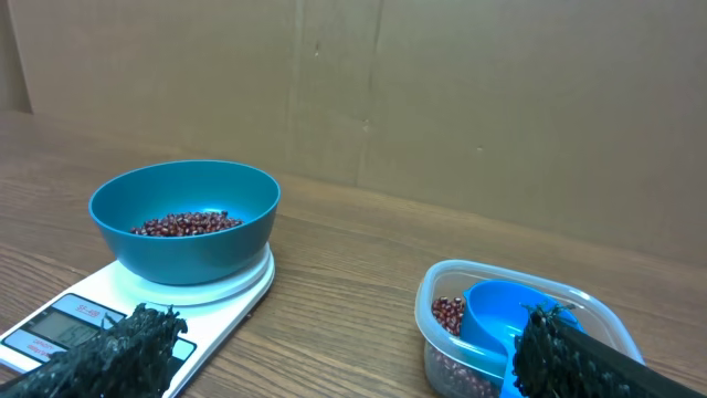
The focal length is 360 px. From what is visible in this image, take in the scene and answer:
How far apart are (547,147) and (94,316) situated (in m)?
0.592

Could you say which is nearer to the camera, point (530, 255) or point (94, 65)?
point (530, 255)

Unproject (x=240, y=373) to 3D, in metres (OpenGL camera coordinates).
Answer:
(-0.088, -0.141, -0.286)

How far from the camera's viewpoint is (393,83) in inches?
22.60

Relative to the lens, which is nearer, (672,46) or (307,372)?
(307,372)

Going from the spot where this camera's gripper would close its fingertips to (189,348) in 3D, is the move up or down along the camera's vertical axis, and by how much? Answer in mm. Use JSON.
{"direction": "down", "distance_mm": 83}

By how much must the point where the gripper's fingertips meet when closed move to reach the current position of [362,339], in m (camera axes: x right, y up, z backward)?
(0.012, -0.097, -0.236)

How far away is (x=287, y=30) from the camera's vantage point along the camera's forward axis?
594 millimetres

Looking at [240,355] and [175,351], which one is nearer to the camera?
[175,351]

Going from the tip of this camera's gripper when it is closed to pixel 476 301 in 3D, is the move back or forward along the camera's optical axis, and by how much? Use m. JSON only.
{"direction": "forward", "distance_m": 0.206}

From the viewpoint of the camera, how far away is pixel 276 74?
0.627 meters

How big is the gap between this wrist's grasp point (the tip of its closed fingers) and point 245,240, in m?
0.231

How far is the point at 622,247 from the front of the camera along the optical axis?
1.819ft

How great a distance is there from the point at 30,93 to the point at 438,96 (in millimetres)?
918

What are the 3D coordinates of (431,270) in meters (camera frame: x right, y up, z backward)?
(0.072, -0.065, -0.319)

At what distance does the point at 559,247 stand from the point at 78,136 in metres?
0.920

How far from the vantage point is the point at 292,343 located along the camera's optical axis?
31.8 centimetres

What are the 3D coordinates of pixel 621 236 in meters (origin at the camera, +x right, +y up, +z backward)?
(0.421, -0.060, -0.551)

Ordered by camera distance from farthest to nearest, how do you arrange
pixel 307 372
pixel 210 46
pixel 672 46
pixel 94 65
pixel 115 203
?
pixel 94 65, pixel 210 46, pixel 672 46, pixel 115 203, pixel 307 372

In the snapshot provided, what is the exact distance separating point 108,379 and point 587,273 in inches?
21.57

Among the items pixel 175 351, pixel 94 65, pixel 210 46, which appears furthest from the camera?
pixel 94 65

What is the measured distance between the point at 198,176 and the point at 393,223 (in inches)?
11.11

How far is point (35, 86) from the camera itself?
809 mm

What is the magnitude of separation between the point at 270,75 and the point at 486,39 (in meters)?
0.358

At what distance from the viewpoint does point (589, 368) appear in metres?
0.069

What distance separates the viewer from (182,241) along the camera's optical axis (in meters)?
0.273

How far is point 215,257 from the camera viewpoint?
296 mm
